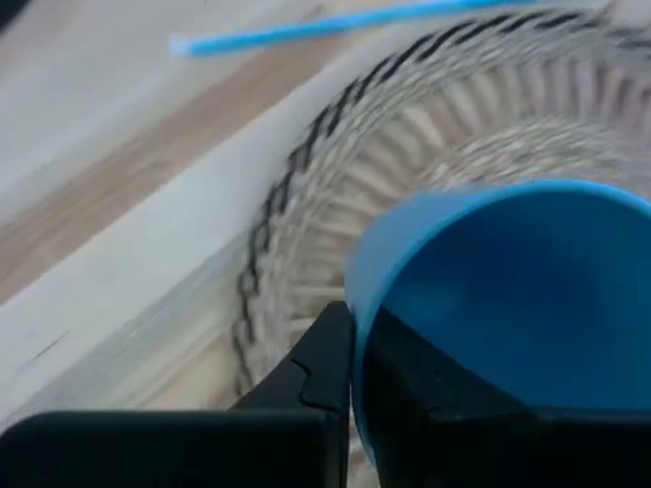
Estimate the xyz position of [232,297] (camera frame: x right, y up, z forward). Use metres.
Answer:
(-0.048, -0.028, 0.225)

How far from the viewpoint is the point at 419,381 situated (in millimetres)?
67

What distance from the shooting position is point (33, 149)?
215mm

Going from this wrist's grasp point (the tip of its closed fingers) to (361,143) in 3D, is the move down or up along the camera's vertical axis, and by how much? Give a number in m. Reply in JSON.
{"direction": "up", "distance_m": 0.075}

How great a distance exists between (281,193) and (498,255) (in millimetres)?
118

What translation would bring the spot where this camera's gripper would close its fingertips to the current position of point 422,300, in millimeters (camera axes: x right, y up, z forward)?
(28, 0, 51)

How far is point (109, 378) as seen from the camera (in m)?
0.214

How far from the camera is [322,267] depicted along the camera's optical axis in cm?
23.1

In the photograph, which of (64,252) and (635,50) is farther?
(635,50)

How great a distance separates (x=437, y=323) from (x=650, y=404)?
0.214 feet

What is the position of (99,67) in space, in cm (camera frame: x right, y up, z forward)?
(-11.7, 9.2, 22.4)

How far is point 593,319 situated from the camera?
129mm

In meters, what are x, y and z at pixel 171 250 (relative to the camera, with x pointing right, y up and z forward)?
(-0.079, -0.003, 0.223)

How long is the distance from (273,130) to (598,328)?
175 millimetres

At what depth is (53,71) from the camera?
0.219 metres

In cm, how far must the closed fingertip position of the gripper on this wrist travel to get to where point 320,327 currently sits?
2.3

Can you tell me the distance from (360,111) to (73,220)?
15.9cm

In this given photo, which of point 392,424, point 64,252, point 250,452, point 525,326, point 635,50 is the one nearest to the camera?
point 250,452

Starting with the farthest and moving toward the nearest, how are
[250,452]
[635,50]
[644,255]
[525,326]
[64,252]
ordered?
[635,50] → [64,252] → [525,326] → [644,255] → [250,452]

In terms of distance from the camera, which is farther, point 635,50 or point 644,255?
point 635,50

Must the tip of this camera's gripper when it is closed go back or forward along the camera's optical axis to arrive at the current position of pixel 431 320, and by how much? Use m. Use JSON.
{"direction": "forward", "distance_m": 0.051}

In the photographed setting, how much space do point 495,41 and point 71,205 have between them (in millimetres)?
251

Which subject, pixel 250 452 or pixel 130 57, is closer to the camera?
pixel 250 452

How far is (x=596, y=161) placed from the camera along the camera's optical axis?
0.264m

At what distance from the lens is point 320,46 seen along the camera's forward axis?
24.5 cm

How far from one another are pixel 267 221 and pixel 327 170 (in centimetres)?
4.2

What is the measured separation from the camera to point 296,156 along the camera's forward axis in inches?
9.10
